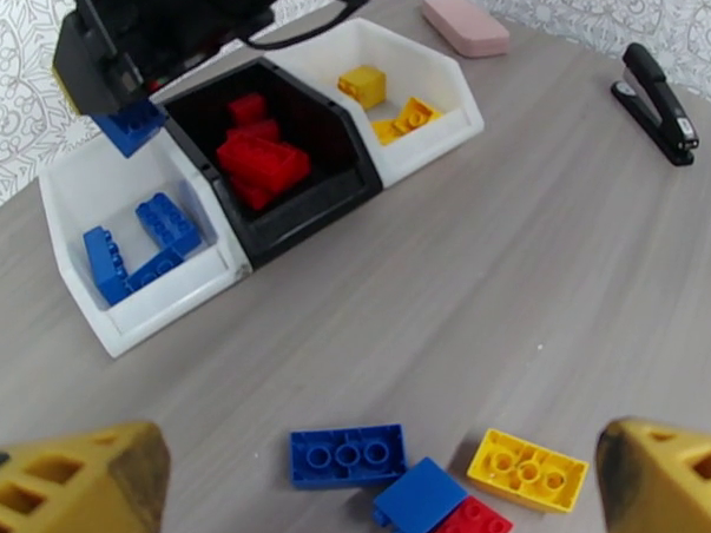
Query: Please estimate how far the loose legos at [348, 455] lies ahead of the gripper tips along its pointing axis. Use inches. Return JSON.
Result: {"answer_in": 4.1}
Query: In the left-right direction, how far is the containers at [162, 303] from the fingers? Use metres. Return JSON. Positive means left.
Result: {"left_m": 0.142}
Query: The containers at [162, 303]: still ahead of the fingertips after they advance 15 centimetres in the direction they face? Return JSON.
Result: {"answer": true}
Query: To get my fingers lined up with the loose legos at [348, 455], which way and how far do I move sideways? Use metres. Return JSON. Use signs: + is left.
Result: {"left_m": 0.015}
